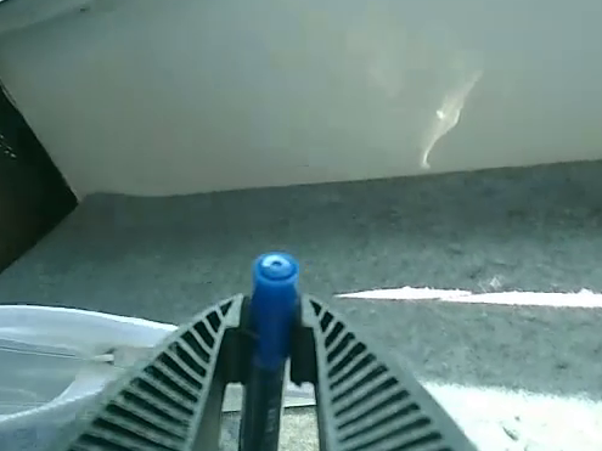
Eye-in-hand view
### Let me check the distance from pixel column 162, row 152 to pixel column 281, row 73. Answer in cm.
21.1 centimeters

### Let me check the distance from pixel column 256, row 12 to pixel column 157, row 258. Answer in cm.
26.5 centimeters

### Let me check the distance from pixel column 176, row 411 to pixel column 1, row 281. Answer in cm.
66.9 centimeters

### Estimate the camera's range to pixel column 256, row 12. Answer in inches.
19.0 inches

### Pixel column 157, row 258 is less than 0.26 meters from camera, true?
no

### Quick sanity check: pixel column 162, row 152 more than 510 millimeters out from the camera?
yes

